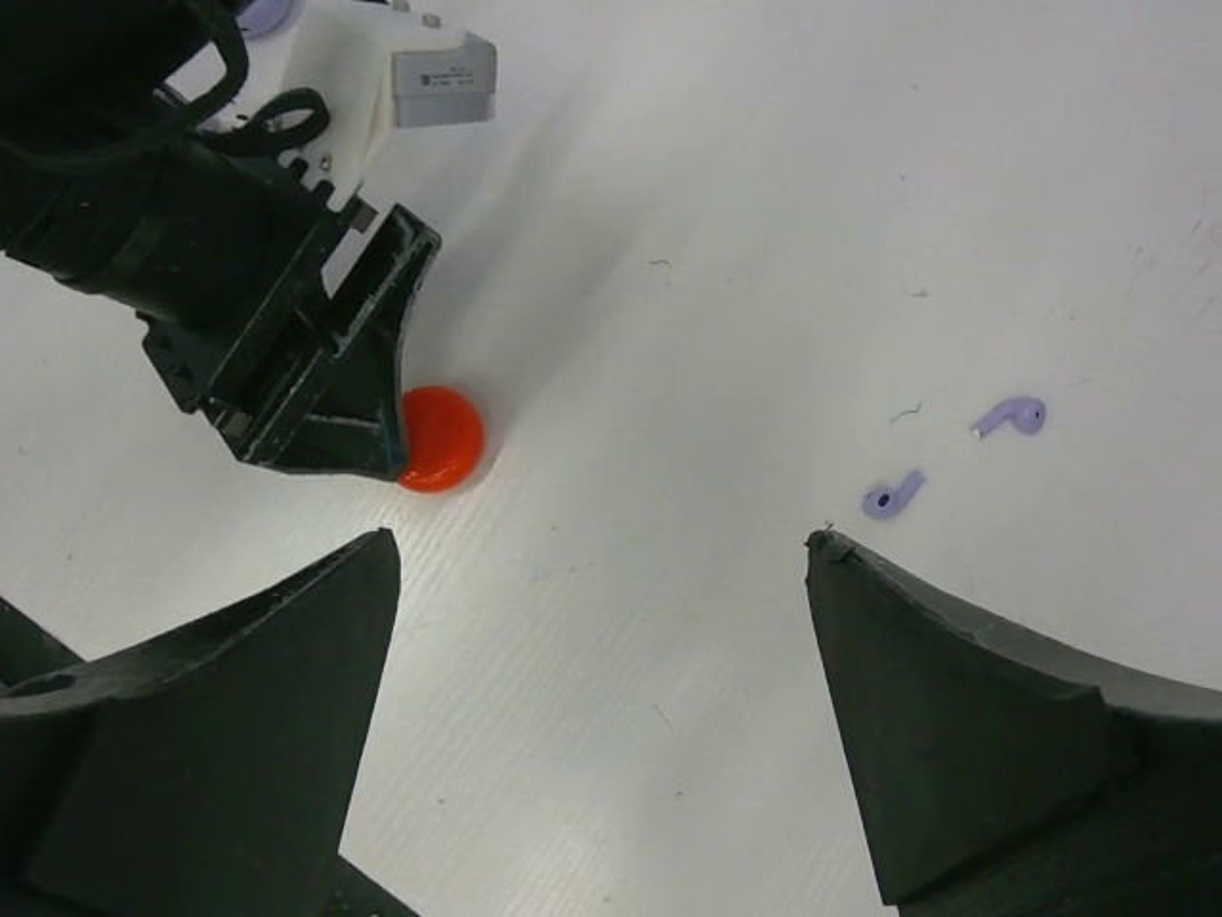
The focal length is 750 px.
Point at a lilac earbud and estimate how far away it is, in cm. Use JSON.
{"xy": [884, 505], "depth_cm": 33.4}
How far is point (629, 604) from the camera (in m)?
0.34
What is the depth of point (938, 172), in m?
0.36
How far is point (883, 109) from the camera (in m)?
0.37
